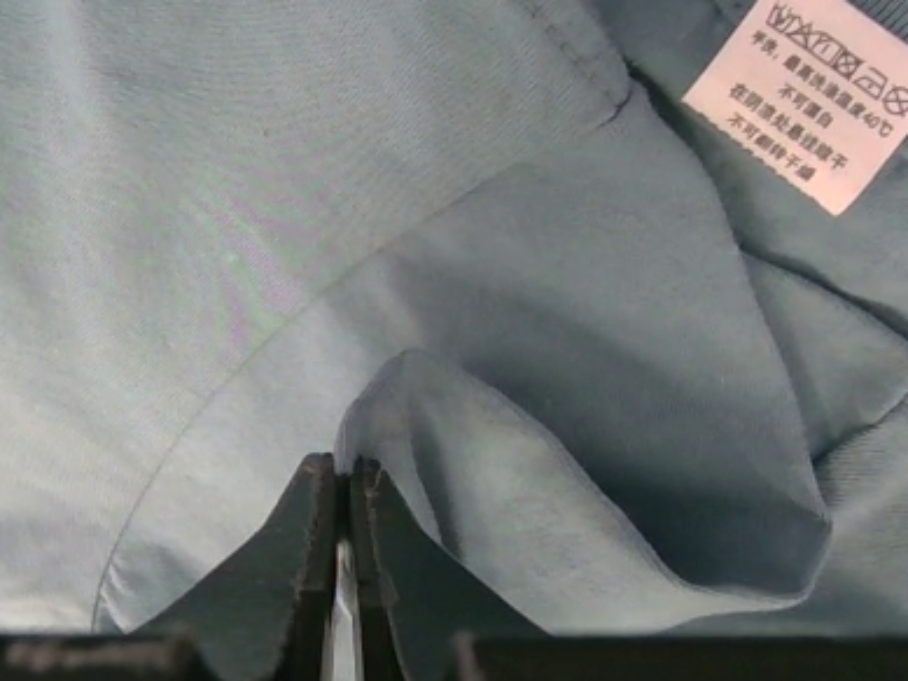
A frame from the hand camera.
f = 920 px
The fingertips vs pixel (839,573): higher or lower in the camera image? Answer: higher
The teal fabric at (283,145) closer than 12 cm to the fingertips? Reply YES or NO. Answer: YES
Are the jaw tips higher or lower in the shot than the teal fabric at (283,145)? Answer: lower
